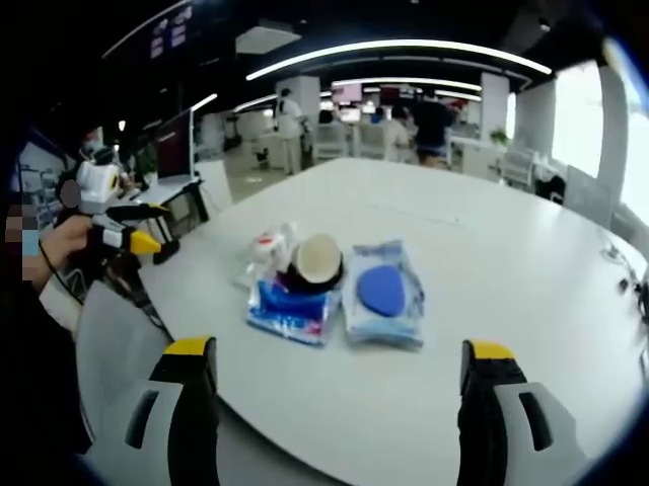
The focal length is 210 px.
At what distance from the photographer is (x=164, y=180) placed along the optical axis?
61.3 centimetres

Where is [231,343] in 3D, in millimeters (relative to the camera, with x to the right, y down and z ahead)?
(-155, 145, 272)

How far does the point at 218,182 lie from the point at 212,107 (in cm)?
422.9

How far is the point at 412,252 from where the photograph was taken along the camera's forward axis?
1.396 feet

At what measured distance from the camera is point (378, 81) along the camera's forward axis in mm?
4240

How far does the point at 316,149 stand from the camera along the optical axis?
2.997 meters

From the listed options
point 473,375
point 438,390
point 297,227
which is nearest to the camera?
point 473,375

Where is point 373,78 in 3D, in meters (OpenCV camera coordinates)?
(0.984, -4.365, 4.232)

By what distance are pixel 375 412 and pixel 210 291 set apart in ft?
1.165

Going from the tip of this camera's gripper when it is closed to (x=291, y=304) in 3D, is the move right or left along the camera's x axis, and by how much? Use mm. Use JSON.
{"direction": "left", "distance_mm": 76}

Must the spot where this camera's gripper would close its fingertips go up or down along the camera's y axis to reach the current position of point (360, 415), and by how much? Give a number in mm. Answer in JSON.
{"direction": "down", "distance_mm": 134}

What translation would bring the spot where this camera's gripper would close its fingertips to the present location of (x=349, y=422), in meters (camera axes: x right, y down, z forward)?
(0.004, 0.140, 0.053)

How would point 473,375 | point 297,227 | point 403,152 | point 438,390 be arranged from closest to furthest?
1. point 473,375
2. point 438,390
3. point 297,227
4. point 403,152

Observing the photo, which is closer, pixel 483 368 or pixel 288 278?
pixel 483 368

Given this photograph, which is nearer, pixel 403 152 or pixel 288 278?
pixel 288 278

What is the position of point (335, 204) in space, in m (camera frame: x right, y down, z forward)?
(-0.001, -0.131, 0.645)

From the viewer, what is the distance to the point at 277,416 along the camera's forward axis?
0.610 feet

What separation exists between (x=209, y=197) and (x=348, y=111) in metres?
2.693

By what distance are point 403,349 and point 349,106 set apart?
380.9 centimetres

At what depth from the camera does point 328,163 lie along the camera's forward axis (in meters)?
1.107

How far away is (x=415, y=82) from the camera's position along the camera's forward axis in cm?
395.3

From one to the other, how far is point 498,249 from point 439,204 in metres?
0.261

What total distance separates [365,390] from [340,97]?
388.7 centimetres

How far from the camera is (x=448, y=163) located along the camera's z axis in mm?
2542

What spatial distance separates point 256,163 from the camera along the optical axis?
14.808 feet

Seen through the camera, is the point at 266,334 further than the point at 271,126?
No

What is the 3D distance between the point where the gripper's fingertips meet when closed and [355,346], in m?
0.161
